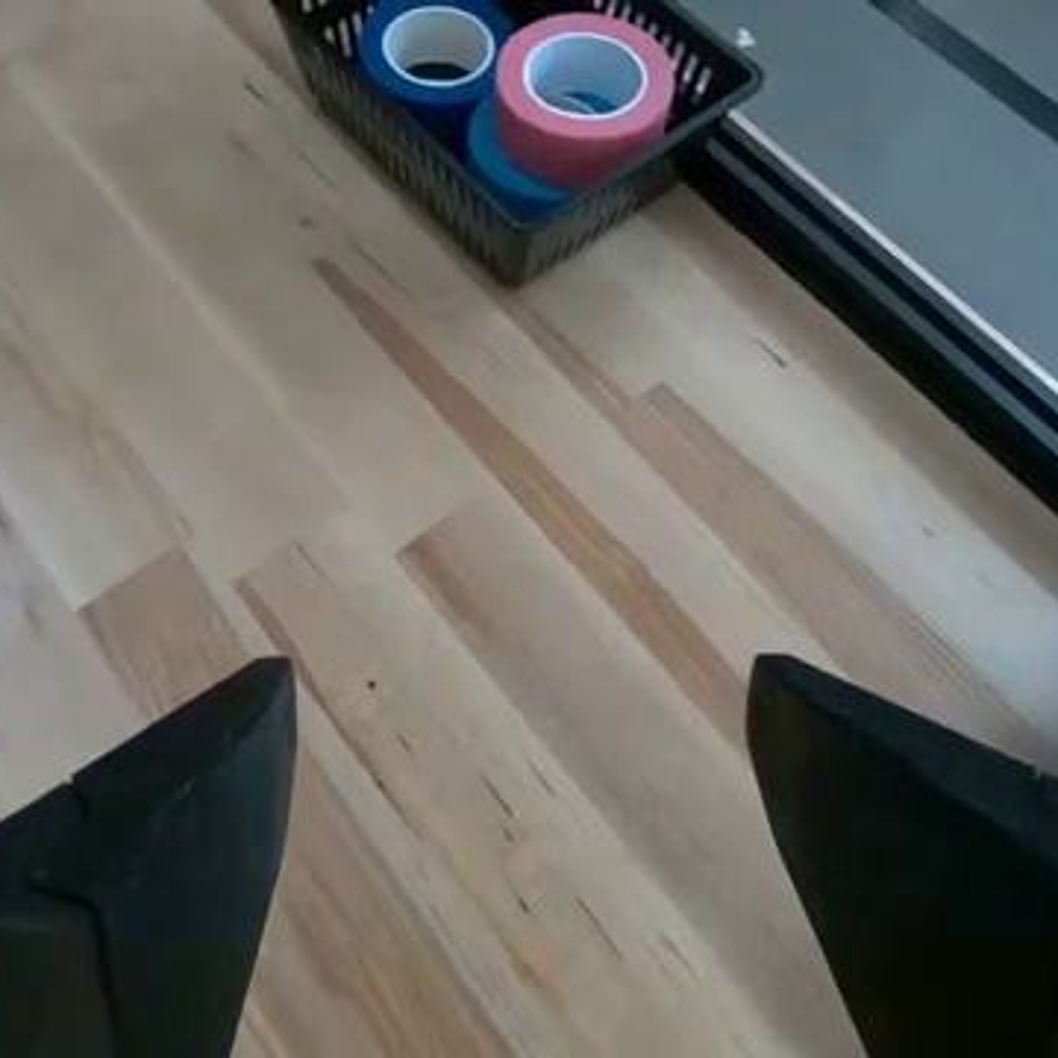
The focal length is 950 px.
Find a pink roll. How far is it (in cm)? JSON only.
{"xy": [583, 72], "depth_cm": 33.3}
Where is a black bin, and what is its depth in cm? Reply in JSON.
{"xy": [509, 245], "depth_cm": 32.2}
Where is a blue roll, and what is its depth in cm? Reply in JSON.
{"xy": [407, 42], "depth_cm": 36.7}
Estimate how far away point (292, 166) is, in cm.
37.2
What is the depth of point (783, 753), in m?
0.096
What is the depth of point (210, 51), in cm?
39.7
